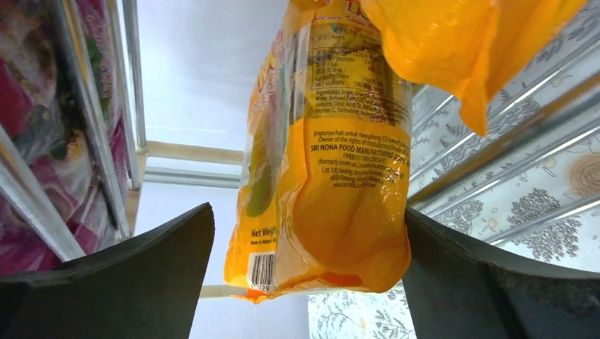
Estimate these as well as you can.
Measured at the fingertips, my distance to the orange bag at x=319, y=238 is 5 centimeters.
